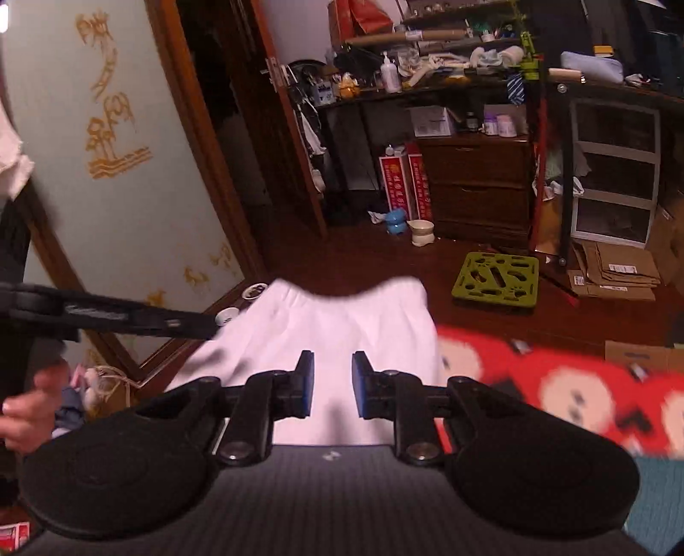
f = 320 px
Query: In three-dimensional space, how far apart are the red patterned cloth at (556, 385) and the spot at pixel (207, 269) (cm)? Answer in JSON.
Result: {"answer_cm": 134.1}
Query: Report the depth value at the spot at pixel (116, 354). Give it in cm. Answer in JSON.
Result: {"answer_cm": 101.5}
Query: Depth estimate for the red patterned cloth at (556, 385), please. Give it in cm. Answer in JSON.
Result: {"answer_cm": 19.9}
Query: From the camera's point of view, is the spot at pixel (480, 260) or the spot at pixel (205, 39) farther away? Answer in JSON.
Result: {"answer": "spot at pixel (205, 39)"}
Query: How much distance separates the camera from the spot at pixel (476, 206) (cm)? Answer in JSON.
Result: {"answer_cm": 125.5}
Query: Can you estimate how far the spot at pixel (116, 354) is from the spot at pixel (372, 157) (cm)? Answer in JSON.
Result: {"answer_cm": 176.2}
Query: distance camera the spot at pixel (175, 175)
Give it in cm. Answer in JSON.
Result: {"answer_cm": 111.9}
